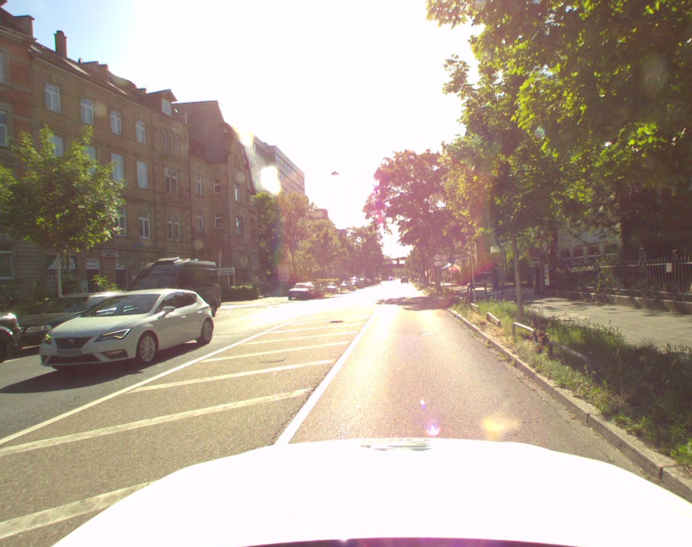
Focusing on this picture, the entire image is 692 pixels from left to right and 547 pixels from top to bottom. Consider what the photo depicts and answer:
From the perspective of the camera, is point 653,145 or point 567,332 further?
point 567,332

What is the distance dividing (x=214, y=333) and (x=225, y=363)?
401 cm

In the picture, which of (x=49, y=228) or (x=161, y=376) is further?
(x=49, y=228)

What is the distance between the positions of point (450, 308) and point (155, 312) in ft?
37.7

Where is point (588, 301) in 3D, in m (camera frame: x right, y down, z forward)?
(8.83, 0.99, 14.98)

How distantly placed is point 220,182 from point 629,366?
44.7 m

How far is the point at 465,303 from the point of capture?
17.2 m

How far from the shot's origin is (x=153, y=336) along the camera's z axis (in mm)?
9076

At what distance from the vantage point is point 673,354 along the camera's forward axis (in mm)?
5250

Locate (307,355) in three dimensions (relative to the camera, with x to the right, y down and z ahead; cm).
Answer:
(-68, 155, 842)

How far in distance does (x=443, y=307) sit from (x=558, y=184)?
11.4 m

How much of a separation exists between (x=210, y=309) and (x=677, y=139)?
10.4 m

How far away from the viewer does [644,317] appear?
32.3 feet

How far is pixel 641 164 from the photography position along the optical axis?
179 inches

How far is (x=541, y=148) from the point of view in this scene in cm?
465

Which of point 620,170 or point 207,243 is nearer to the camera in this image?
point 620,170

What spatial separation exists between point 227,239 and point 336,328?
115 feet

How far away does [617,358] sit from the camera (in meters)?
5.41

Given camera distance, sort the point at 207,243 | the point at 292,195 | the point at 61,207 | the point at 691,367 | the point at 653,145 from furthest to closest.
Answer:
1. the point at 292,195
2. the point at 207,243
3. the point at 61,207
4. the point at 691,367
5. the point at 653,145

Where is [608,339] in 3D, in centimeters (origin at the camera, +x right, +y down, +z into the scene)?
(429, 107, 671)

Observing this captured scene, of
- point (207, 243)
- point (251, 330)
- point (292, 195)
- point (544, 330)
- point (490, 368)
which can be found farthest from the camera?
point (292, 195)

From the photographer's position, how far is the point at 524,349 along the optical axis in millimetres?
7195

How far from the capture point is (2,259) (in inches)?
1103
